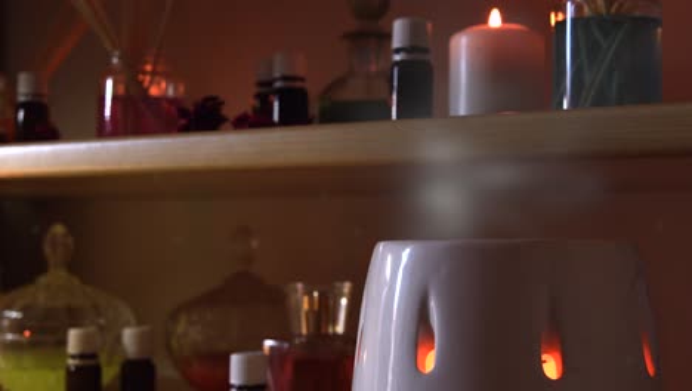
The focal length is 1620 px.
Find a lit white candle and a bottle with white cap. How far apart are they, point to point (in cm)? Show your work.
Lit white candle: pixel (497, 68), depth: about 107.7 cm
Bottle with white cap: pixel (411, 70), depth: about 111.6 cm
Difference in the image plane: about 5.6 cm
Depth difference = 111.6 - 107.7 = 3.9 cm
Total distance = sqrt(difference in the image plane^2 + depth difference^2) = sqrt(5.6^2 + 3.9^2) = 6.8 cm
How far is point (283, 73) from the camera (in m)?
1.201
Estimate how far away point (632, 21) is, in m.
1.024
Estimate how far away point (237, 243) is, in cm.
137.3
